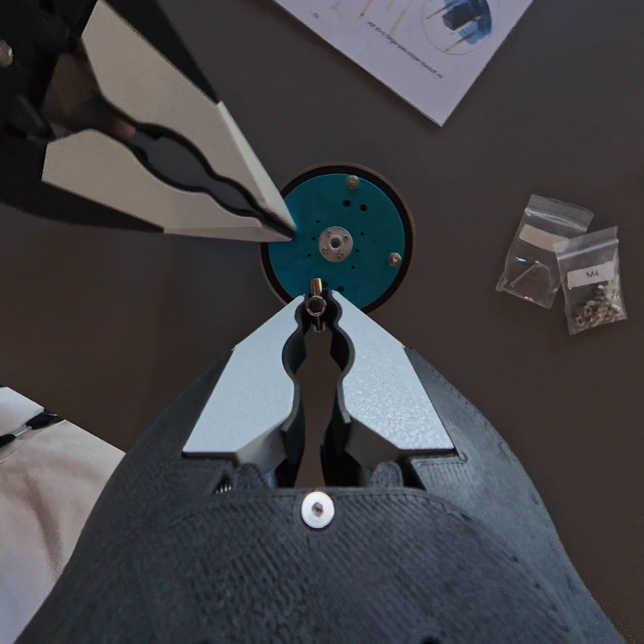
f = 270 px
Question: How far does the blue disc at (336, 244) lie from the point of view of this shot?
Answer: 15.9 cm

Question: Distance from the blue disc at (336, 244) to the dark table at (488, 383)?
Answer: 14.4 cm

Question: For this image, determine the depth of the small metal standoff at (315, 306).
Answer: 12.8 cm

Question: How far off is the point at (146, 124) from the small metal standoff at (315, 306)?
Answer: 9.8 cm

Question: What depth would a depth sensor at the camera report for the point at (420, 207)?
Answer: 18.1 cm

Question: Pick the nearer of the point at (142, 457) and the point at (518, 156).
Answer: the point at (142, 457)

